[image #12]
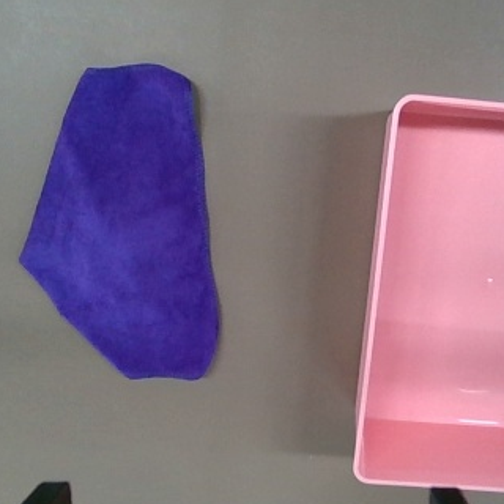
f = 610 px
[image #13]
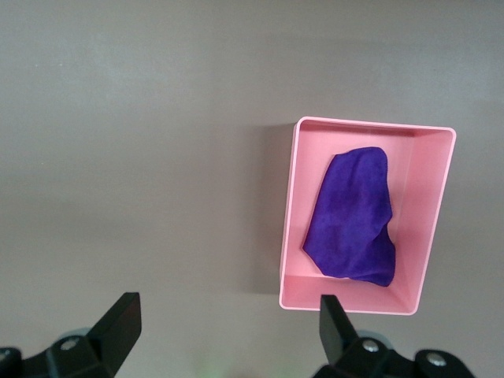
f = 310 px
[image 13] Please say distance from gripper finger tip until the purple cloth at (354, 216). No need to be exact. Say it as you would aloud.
eighteen inches
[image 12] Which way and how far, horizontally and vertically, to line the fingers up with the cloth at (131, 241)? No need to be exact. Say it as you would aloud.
five inches left; two inches up
